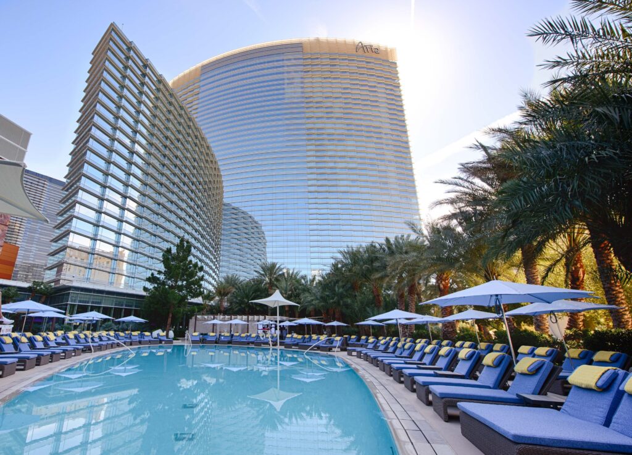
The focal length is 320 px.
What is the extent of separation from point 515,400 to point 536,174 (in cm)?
534

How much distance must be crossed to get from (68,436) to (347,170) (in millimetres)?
77442

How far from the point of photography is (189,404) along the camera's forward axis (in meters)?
7.06

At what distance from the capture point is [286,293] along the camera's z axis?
4175 cm

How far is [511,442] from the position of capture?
9.21ft

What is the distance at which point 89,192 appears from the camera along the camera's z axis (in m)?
39.1

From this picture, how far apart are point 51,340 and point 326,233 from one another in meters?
58.0

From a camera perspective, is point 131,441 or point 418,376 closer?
point 131,441

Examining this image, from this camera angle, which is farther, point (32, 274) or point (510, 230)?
point (32, 274)

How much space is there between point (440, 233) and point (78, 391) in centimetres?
1694

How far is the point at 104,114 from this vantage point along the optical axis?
4234cm

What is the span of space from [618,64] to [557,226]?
14.6 ft

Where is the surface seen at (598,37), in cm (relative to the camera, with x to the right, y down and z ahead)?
(632, -424, 712)

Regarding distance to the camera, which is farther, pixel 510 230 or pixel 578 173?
pixel 510 230

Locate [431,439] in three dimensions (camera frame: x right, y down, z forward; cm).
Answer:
(152, 278, 417)

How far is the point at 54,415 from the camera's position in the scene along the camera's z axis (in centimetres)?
597

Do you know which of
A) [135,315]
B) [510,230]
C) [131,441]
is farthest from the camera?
[135,315]

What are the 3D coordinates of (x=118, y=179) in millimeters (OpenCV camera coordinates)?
(-26825, -6445, 43156)

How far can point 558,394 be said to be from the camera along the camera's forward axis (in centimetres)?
720

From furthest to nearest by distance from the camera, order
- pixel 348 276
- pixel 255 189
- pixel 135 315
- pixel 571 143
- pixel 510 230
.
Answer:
1. pixel 255 189
2. pixel 135 315
3. pixel 348 276
4. pixel 510 230
5. pixel 571 143

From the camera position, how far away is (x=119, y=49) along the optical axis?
4597cm

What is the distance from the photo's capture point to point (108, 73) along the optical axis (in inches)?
1711

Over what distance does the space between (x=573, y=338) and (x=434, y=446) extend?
1133 cm
